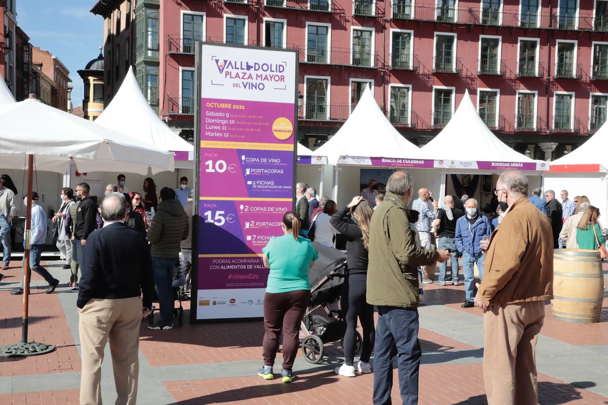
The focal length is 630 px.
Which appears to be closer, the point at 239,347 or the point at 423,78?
the point at 239,347

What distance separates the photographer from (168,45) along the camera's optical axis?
117ft

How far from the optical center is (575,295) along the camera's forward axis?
9.37 metres

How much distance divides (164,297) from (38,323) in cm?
179

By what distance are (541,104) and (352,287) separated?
38364 millimetres

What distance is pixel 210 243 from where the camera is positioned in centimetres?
845

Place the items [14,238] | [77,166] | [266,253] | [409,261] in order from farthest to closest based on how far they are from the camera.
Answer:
[14,238] > [77,166] > [266,253] > [409,261]

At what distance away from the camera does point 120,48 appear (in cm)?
4600

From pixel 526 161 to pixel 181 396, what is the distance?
55.3 ft

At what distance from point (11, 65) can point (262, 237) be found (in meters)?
51.3

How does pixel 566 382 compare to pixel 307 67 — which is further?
pixel 307 67

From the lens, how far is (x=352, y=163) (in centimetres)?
1820

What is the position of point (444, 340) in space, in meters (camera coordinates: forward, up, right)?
(8.05, -1.77, 1.80)

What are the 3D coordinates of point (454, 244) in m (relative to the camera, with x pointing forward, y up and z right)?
(12.78, -0.85, 3.06)

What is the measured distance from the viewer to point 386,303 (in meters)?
4.91

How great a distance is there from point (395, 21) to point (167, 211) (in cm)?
3333

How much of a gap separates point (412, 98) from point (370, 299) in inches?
1388

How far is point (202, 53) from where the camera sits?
8.34 meters

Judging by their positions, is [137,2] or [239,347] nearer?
[239,347]

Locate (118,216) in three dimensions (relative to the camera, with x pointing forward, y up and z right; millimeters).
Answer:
(4961, -110, -1465)

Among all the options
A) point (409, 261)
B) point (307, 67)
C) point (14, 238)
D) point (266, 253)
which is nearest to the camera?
point (409, 261)

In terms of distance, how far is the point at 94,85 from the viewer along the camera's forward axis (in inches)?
2210

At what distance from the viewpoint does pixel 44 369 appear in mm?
6270
